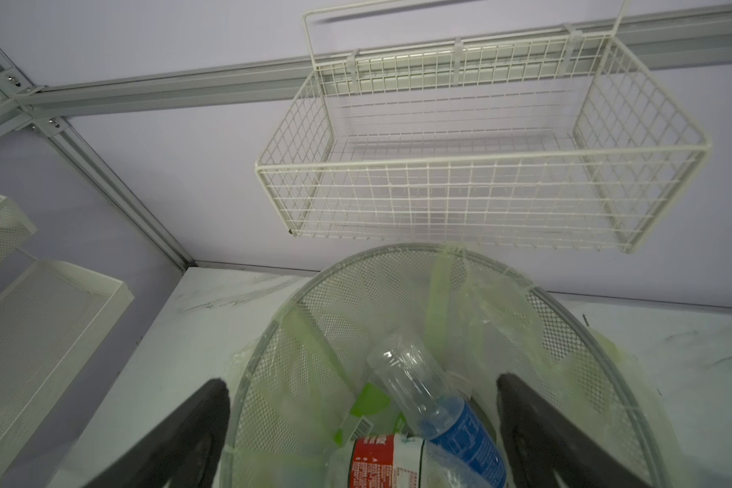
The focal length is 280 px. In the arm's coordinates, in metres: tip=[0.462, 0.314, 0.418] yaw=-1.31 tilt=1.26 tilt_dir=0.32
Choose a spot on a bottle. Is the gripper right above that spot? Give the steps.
Bottle: pixel (439, 415)
Where the gripper would land: (407, 476)
Gap right in the picture ≈ 0.039 m
Gap up in the picture ≈ 0.050 m
Picture right, in the arm's axes = (cos(yaw), sin(yaw)) = (cos(-1.31), sin(-1.31)) = (0.258, -0.966)
Picture up, in the arm's axes = (-sin(yaw), cos(yaw)) = (0.966, 0.258)
Move = gap right × picture right + gap up × picture up = 0.039 × (0.258, -0.966) + 0.050 × (0.966, 0.258) = (0.058, -0.025) m
New position = tip + move = (0.462, 0.314) + (0.058, -0.025) = (0.520, 0.289) m
Length of the move = √(0.058² + (-0.025)²) = 0.063 m
Lined up (within 0.02 m)? 0.063 ≥ 0.02, so no
